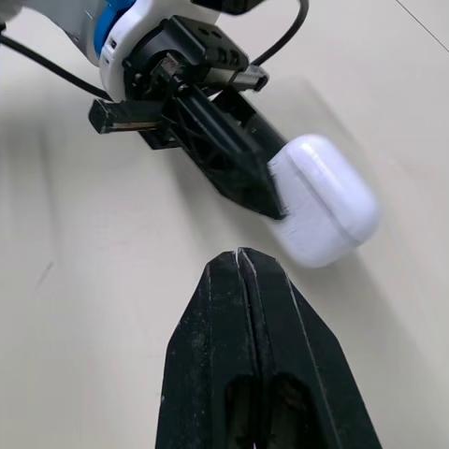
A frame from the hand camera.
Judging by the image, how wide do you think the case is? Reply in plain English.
It's about 0.039 m across.
